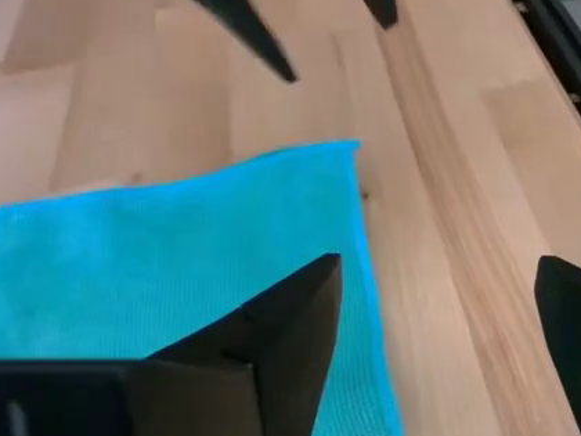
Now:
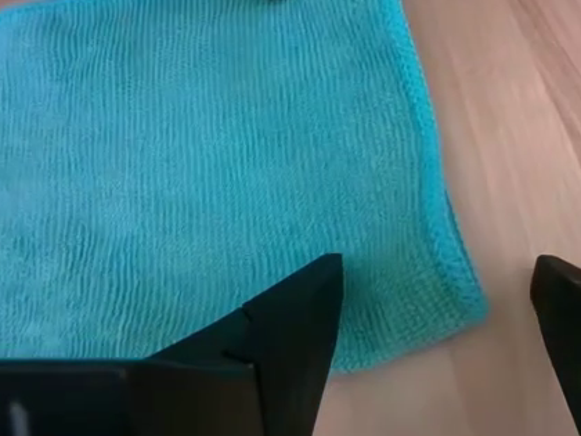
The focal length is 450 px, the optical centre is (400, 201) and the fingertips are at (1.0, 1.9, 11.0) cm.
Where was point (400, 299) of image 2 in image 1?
[349, 421]
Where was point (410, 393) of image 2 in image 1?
out of view
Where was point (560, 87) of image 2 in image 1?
[464, 287]
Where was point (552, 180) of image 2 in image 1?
[455, 353]
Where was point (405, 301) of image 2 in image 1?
[352, 423]
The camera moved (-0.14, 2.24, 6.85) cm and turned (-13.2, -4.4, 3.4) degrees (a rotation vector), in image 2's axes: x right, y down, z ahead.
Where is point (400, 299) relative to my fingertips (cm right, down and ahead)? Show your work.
In image 1: (349, 421)
Lens distortion: too large to triangulate
Estimated depth: about 11.1 cm
Right of the camera = (x - centre x) * depth / focal length = (400 - 400) * 11.1 / 450 = 0.0 cm
Down from the camera = (y - centre y) * depth / focal length = (299 - 201) * 11.1 / 450 = 2.4 cm
From the fingertips = (right, down, depth) - fingertips = (0.0, 2.4, 11.1) - (1.0, 1.9, 11.0) = (-1.0, 0.5, 0.1) cm
Between the fingers? yes
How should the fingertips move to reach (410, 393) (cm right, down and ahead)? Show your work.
In image 1: out of view, so can't triangulate
Estimated depth: about 10.4 cm
Right of the camera = (x - centre x) * depth / focal length = (410 - 400) * 10.4 / 450 = 0.2 cm
Down from the camera = (y - centre y) * depth / focal length = (393 - 201) * 10.4 / 450 = 4.4 cm
From the fingertips = (right, down, depth) - fingertips = (0.2, 4.4, 10.4) - (1.0, 1.9, 11.0) = (-0.8, 2.5, -0.6) cm
Between the fingers? no
